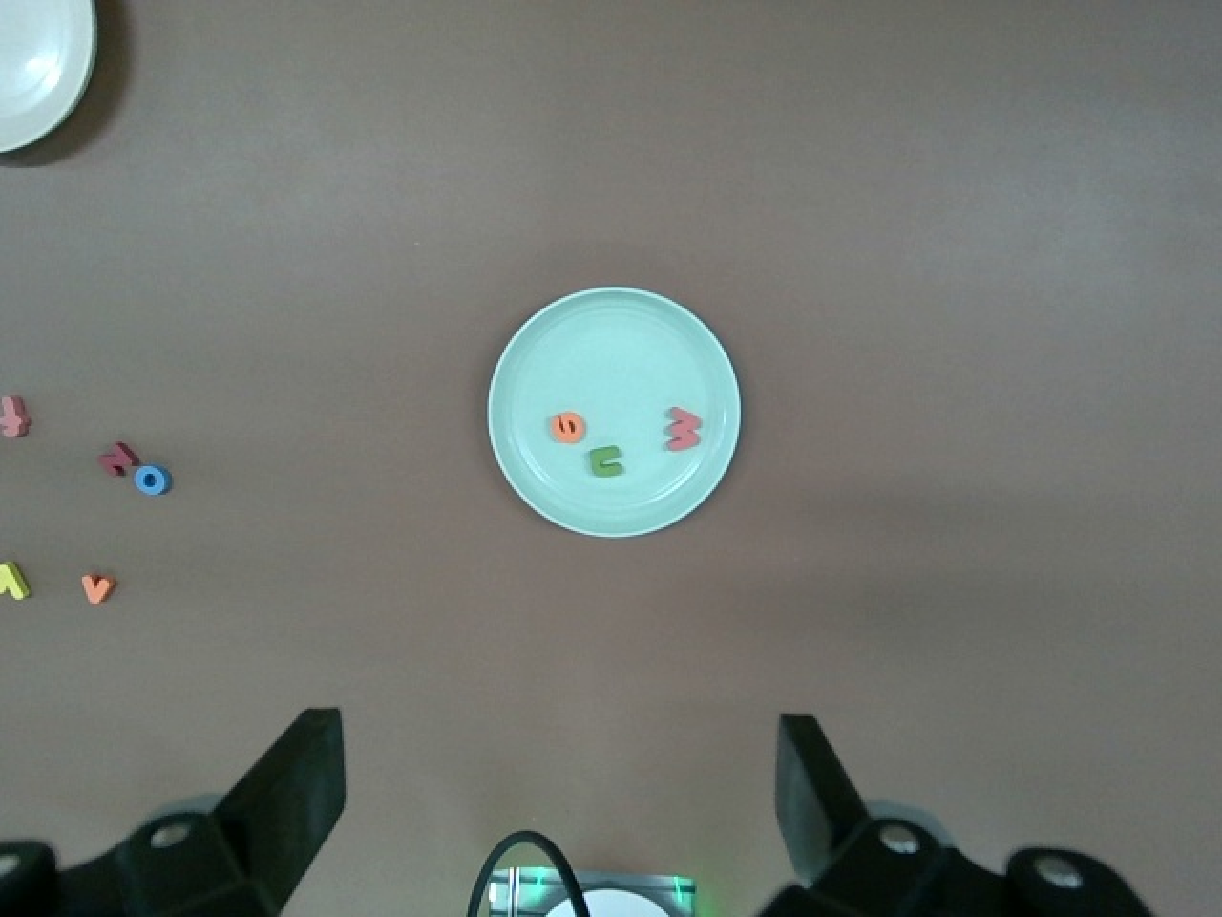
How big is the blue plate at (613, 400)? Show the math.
Physical size ≈ 19.7 cm
Opposite edges: (489, 411), (739, 411)
Size in pixels = 739 - 489 = 250 px
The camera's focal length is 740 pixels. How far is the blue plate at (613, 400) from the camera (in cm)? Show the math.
Depth = focal length · physical size / size in pixels = 740 · 19.7 / 250 = 58.3 cm
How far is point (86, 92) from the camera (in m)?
0.55
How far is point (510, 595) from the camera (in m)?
0.64
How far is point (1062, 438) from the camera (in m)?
0.61
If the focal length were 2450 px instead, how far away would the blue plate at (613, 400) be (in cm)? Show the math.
Depth = focal length · physical size / size in pixels = 2450 · 19.7 / 250 = 193.1 cm
